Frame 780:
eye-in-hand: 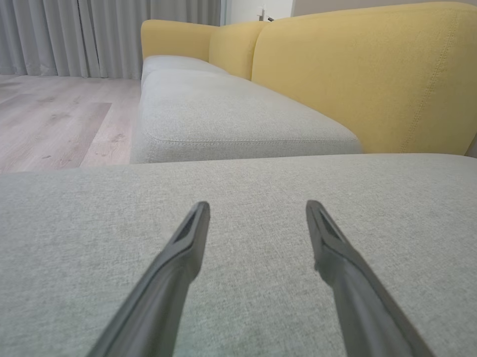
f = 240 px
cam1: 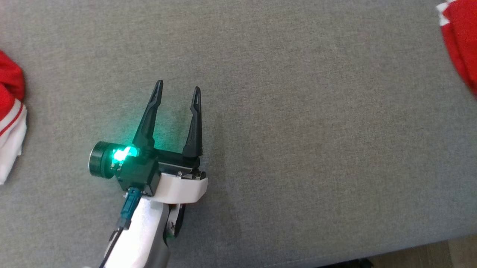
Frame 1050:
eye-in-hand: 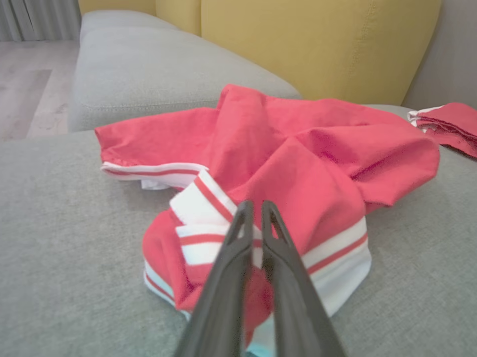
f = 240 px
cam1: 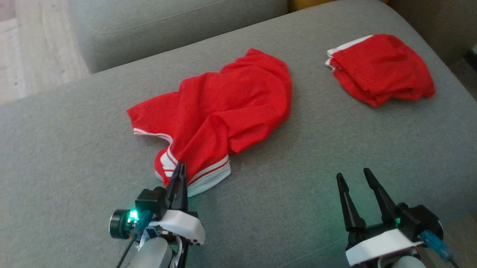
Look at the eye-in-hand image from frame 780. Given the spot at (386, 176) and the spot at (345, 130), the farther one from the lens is the spot at (345, 130).
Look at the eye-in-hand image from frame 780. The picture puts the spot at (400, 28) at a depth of 23.1 inches.
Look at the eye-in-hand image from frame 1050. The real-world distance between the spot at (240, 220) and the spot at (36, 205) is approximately 7.0 inches.
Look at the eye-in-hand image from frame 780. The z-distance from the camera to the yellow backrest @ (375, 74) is 25.7 inches.
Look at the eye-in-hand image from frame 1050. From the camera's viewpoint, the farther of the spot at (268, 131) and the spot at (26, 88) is the spot at (26, 88).
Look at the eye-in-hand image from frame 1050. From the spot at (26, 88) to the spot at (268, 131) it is 75.4 inches.
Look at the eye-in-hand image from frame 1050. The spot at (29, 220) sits 6.8 inches from the camera.
